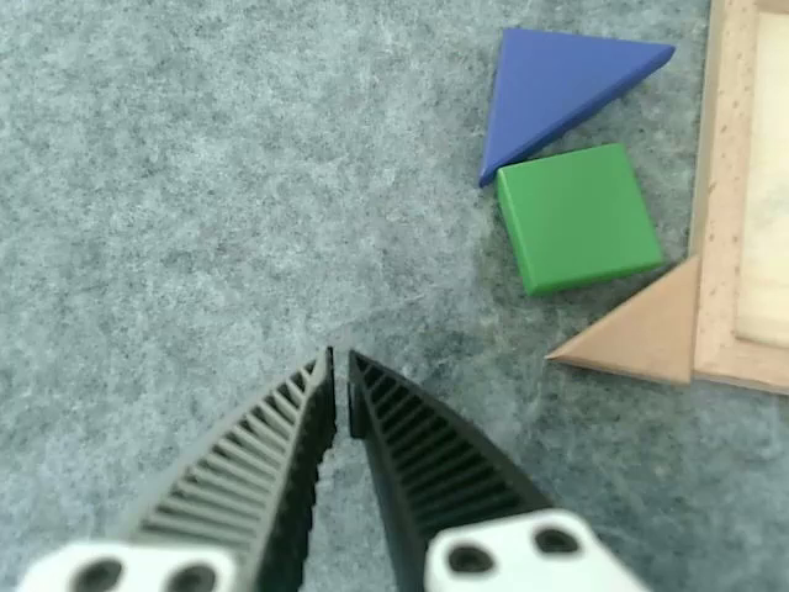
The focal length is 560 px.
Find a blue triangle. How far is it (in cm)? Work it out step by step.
Position in the image: (555, 86)
Edge pixels: (520, 29), (581, 122)
Span in pixels = √((581 - 520)² + (122 - 29)²) = 111 px
Actual span ≈ 3.2 cm
Depth = focal length × actual span / span in pixels = 560 × 3.2 / 111 = 16.1 cm
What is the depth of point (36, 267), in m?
0.160
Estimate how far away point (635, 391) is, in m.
0.145
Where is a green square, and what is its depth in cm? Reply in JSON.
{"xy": [580, 218], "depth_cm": 14.6}
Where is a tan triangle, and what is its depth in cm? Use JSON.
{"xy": [641, 337], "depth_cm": 13.9}
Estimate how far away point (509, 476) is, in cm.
8.9
